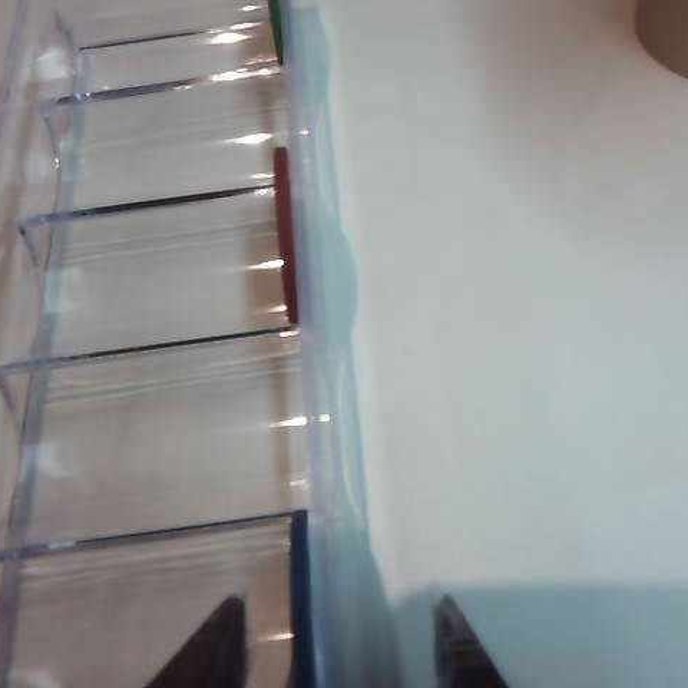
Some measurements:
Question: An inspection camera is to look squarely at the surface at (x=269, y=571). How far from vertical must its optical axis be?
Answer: 0°

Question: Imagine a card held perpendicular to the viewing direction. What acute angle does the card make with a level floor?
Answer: 28°

